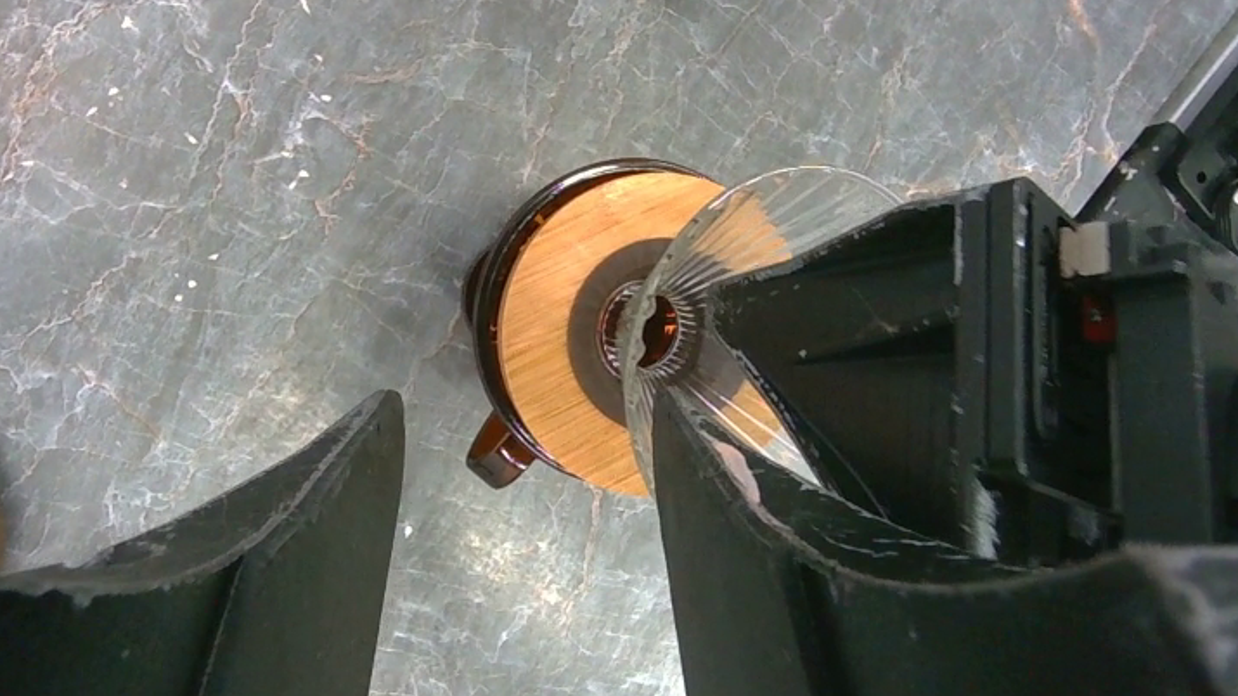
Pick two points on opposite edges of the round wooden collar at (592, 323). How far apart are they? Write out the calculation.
Physical size: about 8.9 cm
Opposite edges: (558, 462), (629, 175)
Size in pixels = sqrt((629 - 558)^2 + (462 - 175)^2) = 296 px
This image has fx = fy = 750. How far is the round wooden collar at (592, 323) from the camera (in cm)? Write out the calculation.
Distance from the camera = focal length * physical size / size in pixels = 750 * 8.9 / 296 = 22.6 cm
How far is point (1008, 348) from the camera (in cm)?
11.7
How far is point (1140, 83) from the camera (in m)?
0.37
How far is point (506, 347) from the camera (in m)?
0.22
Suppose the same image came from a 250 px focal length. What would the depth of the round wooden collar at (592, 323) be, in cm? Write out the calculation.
Distance from the camera = focal length * physical size / size in pixels = 250 * 8.9 / 296 = 7.5 cm
